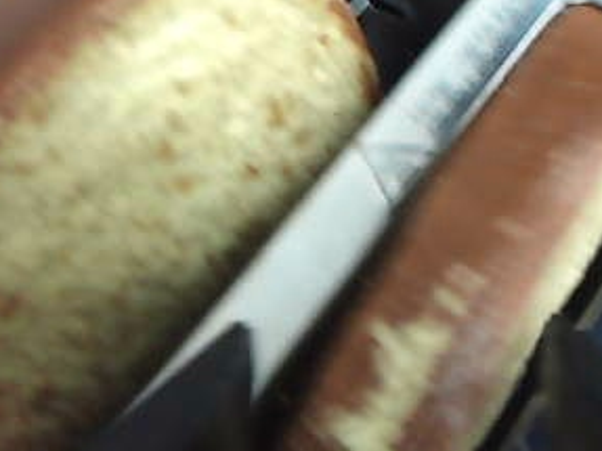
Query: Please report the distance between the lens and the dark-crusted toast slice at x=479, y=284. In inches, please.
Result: Approx. 4.6 in
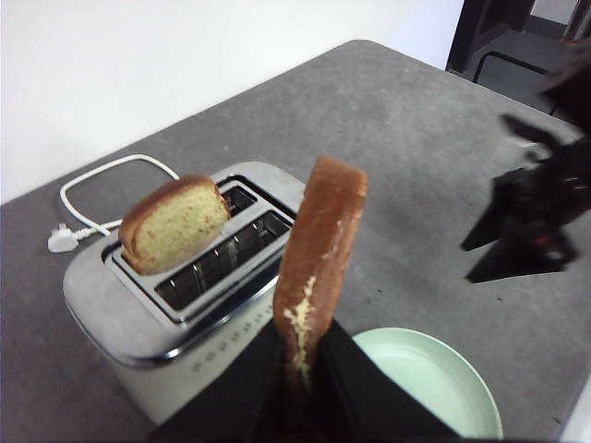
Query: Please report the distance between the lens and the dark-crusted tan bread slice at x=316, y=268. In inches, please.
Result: Approx. 3.8 in
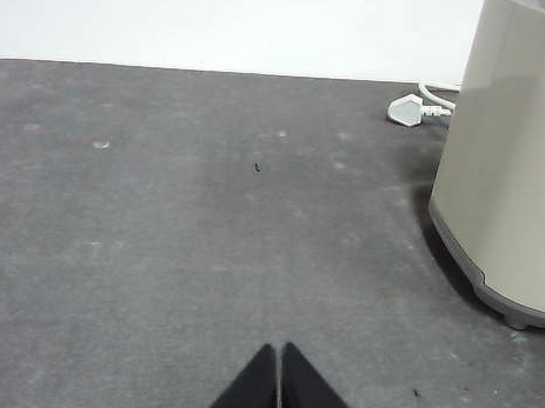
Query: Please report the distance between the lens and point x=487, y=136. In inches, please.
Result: Approx. 12.2 in
